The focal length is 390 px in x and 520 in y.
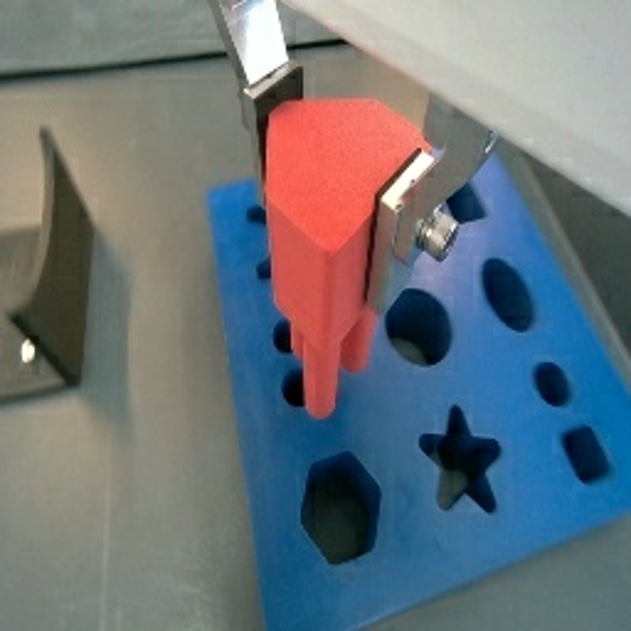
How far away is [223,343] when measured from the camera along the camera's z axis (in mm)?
292

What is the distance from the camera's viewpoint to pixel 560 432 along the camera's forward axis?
0.219 meters

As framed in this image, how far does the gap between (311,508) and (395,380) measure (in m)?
0.082

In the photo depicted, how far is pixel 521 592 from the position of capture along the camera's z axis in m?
0.230

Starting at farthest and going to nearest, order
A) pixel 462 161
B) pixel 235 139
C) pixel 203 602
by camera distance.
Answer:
pixel 235 139 → pixel 203 602 → pixel 462 161

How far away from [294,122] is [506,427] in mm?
176

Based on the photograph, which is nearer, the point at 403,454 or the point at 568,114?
the point at 568,114

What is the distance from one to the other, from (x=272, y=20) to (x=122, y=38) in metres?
0.386

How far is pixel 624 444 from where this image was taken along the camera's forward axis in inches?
8.57

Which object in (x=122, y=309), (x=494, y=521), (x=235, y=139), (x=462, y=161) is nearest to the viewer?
(x=462, y=161)

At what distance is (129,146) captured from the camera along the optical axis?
376 millimetres

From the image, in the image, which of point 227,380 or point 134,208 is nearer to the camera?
point 227,380

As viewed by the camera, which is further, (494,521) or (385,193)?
(494,521)

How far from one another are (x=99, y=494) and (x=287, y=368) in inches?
5.41

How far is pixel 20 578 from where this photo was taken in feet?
0.737

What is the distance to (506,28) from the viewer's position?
0.065 metres

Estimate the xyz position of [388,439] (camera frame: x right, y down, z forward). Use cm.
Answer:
(4.4, 5.2, 21.4)

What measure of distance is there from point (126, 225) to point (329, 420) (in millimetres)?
232

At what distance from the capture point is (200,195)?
0.352m

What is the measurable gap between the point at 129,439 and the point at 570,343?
0.293 metres

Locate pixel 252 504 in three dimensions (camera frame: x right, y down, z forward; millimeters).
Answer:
(-29, 73, 198)

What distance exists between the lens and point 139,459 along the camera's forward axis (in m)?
0.254

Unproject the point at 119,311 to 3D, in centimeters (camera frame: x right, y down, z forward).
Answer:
(-14.8, -0.2, 30.0)
